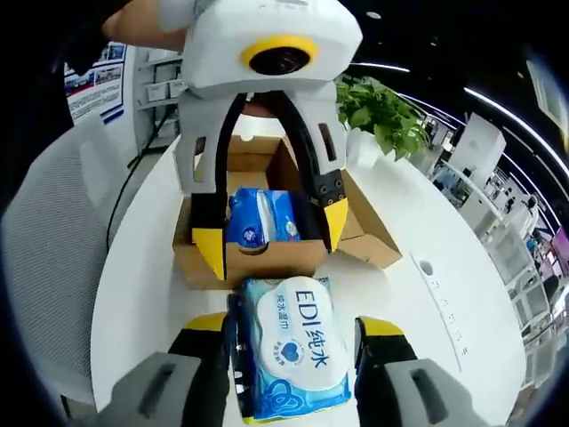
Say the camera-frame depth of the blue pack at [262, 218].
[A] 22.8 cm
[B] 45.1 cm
A
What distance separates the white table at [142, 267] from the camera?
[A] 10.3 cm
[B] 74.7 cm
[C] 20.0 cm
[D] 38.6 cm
C
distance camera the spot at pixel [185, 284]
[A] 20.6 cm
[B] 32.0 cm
A
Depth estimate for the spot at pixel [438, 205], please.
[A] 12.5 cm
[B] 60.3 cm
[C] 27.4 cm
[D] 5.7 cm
B
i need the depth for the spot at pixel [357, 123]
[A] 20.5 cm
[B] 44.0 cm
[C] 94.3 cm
B
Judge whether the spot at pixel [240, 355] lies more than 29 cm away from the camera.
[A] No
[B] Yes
A
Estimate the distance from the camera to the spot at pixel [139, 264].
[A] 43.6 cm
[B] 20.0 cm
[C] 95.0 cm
B
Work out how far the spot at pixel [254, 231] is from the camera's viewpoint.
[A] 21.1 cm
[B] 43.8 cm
A
